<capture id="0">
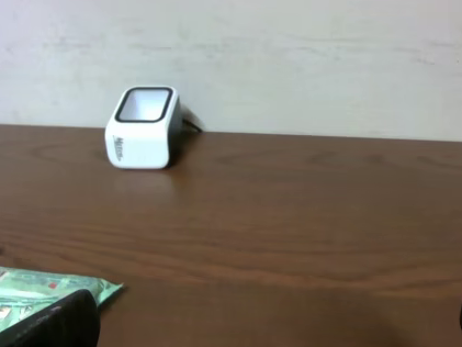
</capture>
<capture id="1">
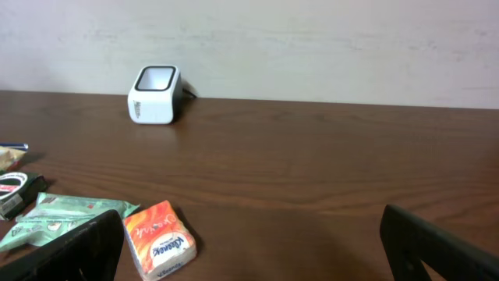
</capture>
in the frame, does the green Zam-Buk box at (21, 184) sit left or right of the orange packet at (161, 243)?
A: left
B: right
A
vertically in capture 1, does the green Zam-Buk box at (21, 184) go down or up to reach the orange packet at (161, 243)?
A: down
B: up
A
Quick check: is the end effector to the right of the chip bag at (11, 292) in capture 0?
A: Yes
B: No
A
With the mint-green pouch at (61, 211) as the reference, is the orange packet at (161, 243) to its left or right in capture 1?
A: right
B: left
A
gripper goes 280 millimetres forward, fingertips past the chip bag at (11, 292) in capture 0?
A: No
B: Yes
B
